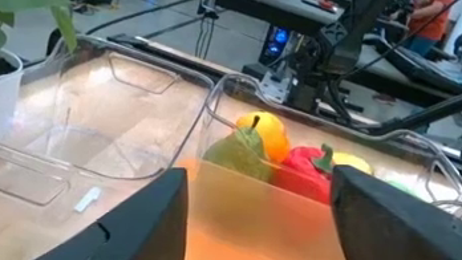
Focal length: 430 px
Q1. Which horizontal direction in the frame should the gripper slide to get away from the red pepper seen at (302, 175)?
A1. left

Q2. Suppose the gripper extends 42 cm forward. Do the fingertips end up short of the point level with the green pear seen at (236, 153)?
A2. no

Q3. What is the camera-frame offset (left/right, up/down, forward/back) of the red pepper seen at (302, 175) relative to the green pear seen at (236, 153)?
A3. 5.8 cm to the right; 2.1 cm down; 0.3 cm forward

